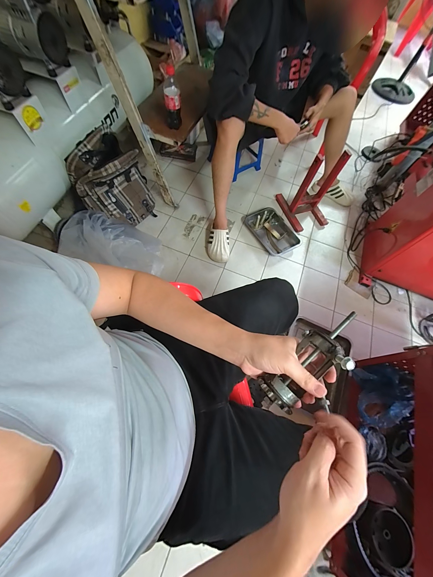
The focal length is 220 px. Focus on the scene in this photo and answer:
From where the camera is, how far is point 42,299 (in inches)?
8.62

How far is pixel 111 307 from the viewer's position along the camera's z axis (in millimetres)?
333

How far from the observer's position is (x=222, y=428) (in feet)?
1.361

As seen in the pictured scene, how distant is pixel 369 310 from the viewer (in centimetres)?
111.5

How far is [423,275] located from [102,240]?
162.2 centimetres

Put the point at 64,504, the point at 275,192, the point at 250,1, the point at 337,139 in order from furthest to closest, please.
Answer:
the point at 275,192 > the point at 337,139 > the point at 250,1 > the point at 64,504

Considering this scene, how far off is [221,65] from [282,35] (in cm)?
24.6

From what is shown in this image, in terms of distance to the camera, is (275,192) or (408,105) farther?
(408,105)

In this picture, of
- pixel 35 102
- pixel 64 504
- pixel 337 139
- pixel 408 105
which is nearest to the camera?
pixel 64 504

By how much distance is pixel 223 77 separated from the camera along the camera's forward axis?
717 mm

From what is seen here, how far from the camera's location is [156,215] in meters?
1.187

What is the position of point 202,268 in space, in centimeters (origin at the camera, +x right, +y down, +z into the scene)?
(-7.3, -10.2, 113.2)

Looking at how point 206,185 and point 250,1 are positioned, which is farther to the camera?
point 206,185

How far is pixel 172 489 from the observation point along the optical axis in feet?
1.016

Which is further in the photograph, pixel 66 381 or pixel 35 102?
pixel 35 102

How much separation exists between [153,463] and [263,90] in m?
1.238

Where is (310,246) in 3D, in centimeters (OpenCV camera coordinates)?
(52.3, -23.1, 124.1)

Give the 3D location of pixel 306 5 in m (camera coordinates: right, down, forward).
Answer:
(0.276, -0.870, 0.684)

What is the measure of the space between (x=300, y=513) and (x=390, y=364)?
0.851 m

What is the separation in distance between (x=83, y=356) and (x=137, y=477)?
0.555ft

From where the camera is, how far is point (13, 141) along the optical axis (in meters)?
0.714

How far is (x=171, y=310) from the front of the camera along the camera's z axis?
1.147 ft

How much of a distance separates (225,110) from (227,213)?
0.537m
